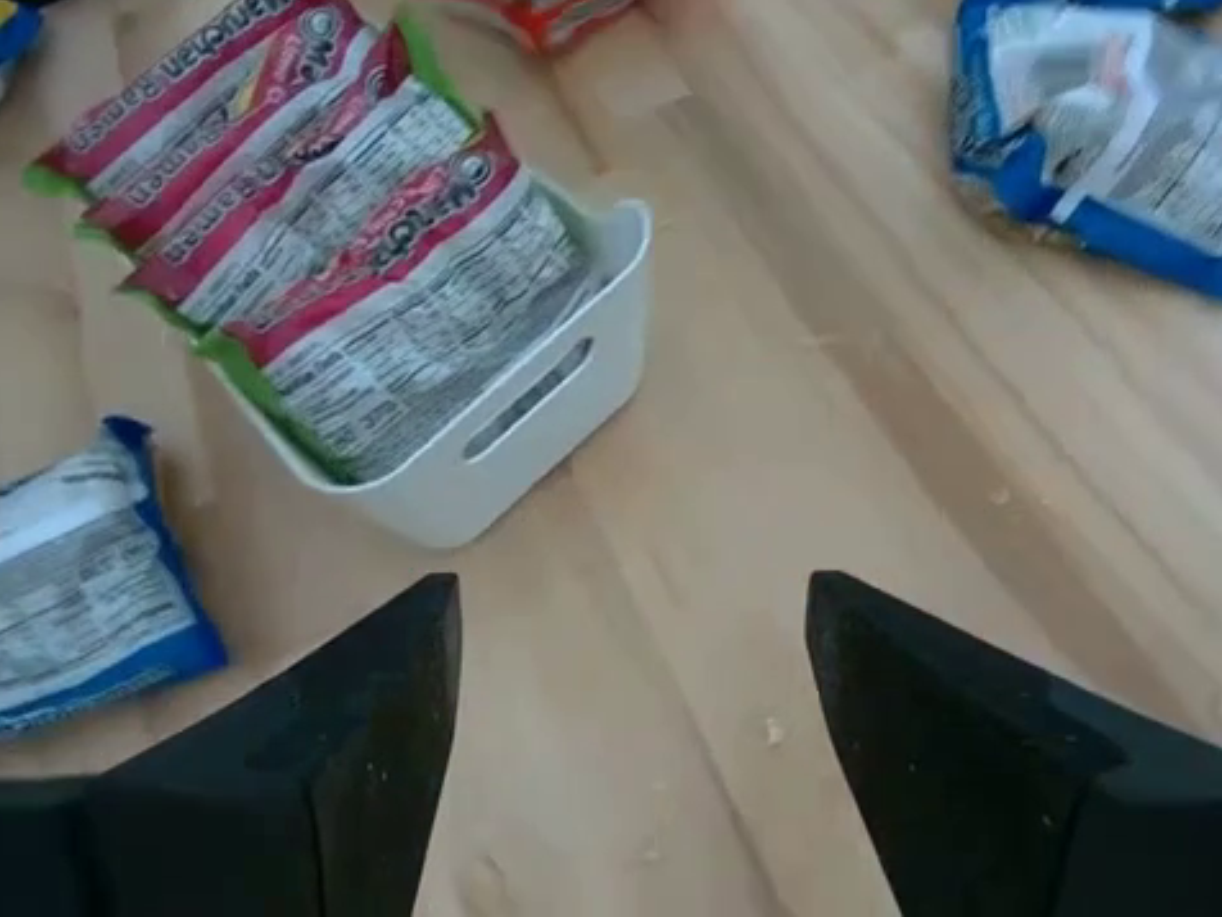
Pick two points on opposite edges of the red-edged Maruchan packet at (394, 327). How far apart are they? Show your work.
True span ≈ 12.0 cm
Endpoints: (277, 421), (553, 202)
Span in the image = √((553 − 277)² + (421 − 202)²) = 352 px
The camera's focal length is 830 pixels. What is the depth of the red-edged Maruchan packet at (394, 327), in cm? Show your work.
Distance from the camera = focal length × true span ÷ span in the image = 830 × 12.0 ÷ 352 = 28.3 cm
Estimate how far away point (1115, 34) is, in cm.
32.4
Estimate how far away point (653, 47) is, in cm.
42.6
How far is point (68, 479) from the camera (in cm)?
30.7
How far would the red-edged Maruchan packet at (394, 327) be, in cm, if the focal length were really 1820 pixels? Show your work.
Distance from the camera = focal length × true span ÷ span in the image = 1820 × 12.0 ÷ 352 = 62.0 cm
